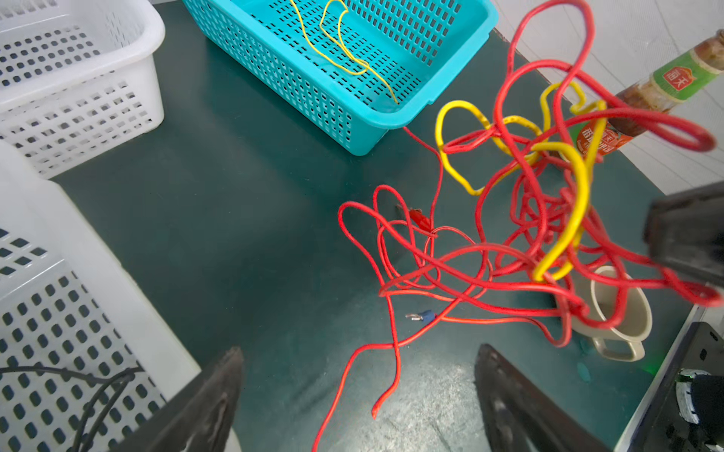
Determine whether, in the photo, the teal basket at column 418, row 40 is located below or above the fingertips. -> Above.
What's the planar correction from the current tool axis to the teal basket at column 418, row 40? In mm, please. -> Right: 98 millimeters; up: 139 millimeters.
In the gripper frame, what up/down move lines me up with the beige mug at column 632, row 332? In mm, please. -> Down: 118 millimeters.
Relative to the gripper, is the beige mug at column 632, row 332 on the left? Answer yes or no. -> No.
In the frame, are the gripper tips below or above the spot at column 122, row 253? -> Below.
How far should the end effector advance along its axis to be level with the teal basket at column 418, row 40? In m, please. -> 0.386 meters.
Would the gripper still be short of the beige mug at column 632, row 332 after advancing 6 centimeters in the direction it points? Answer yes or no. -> Yes.
